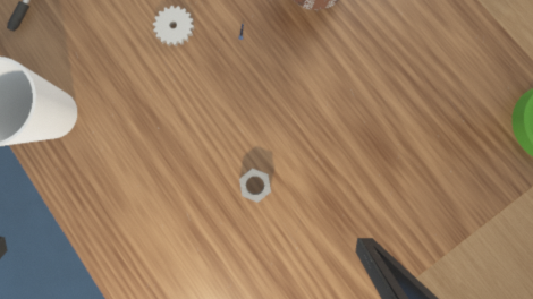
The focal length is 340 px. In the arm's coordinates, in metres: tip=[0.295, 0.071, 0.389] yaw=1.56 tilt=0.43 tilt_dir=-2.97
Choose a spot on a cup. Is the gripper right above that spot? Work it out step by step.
Cup: at (6, 104)
Going straight down, the gripper lands at: (229, 178)
Error right in the image ≈ -0.247 m
Error up in the image ≈ 0.079 m
Image right, in the arm's axes = (cos(yaw), sin(yaw)) = (cos(1.56), sin(1.56)) = (0.011, 1.000)
Image up, in the arm's axes = (-sin(yaw), cos(yaw)) = (-1.000, 0.011)
Move = error right × image right + error up × image up = -0.247 × (0.011, 1.000) + 0.079 × (-1.000, 0.011) = (-0.082, -0.246) m
New position = tip + move = (0.295, 0.071) + (-0.082, -0.246) = (0.213, -0.175) m
Distance to move = √((-0.082)² + (-0.246)²) = 0.259 m
Lined up (within 0.02 m)? 0.259 ≥ 0.02, so no
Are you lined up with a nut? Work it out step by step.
Nut: at (262, 191)
Going straight down, the gripper lands at: (229, 178)
Error right in the image ≈ 0.037 m
Error up in the image ≈ -0.014 m
Image right, in the arm's axes = (cos(yaw), sin(yaw)) = (cos(1.56), sin(1.56)) = (0.011, 1.000)
Image up, in the arm's axes = (-sin(yaw), cos(yaw)) = (-1.000, 0.011)
Move = error right × image right + error up × image up = 0.037 × (0.011, 1.000) + (-0.014) × (-1.000, 0.011) = (0.014, 0.037) m
New position = tip + move = (0.295, 0.071) + (0.014, 0.037) = (0.309, 0.108) m
Distance to move = √(0.014² + 0.037²) = 0.040 m
Lined up (within 0.02 m)? 0.040 ≥ 0.02, so no
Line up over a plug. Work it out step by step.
Plug: at (20, 9)
Going straight down, the gripper lands at: (229, 178)
Error right in the image ≈ -0.261 m
Error up in the image ≈ 0.203 m
Image right, in the arm's axes = (cos(yaw), sin(yaw)) = (cos(1.56), sin(1.56)) = (0.011, 1.000)
Image up, in the arm's axes = (-sin(yaw), cos(yaw)) = (-1.000, 0.011)
Move = error right × image right + error up × image up = -0.261 × (0.011, 1.000) + 0.203 × (-1.000, 0.011) = (-0.206, -0.259) m
New position = tip + move = (0.295, 0.071) + (-0.206, -0.259) = (0.089, -0.188) m
Distance to move = √((-0.206)² + (-0.259)²) = 0.331 m
Already lined up (within 0.02 m)? 0.331 ≥ 0.02, so no
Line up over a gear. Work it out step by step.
Gear: at (177, 32)
Going straight down, the gripper lands at: (229, 178)
Error right in the image ≈ -0.065 m
Error up in the image ≈ 0.173 m
Image right, in the arm's axes = (cos(yaw), sin(yaw)) = (cos(1.56), sin(1.56)) = (0.011, 1.000)
Image up, in the arm's axes = (-sin(yaw), cos(yaw)) = (-1.000, 0.011)
Move = error right × image right + error up × image up = -0.065 × (0.011, 1.000) + 0.173 × (-1.000, 0.011) = (-0.174, -0.063) m
New position = tip + move = (0.295, 0.071) + (-0.174, -0.063) = (0.121, 0.008) m
Distance to move = √((-0.174)² + (-0.063)²) = 0.185 m
Already lined up (within 0.02 m)? 0.185 ≥ 0.02, so no
